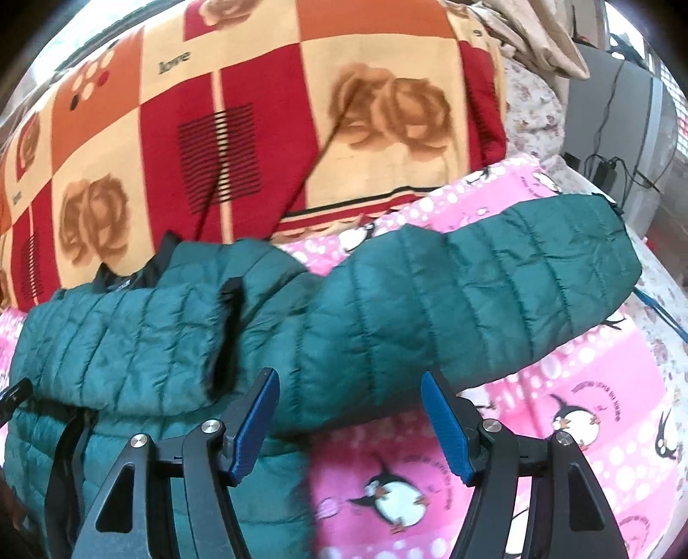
Give me the range from the camera to pixel (243, 423). Give it in inches. Digits only. 2.9
How far back from the lens is pixel (228, 216), in inches? Digits only. 12.1
What is the direct line distance between pixel (243, 423) and pixel (292, 465), in inches? Digits only. 3.6
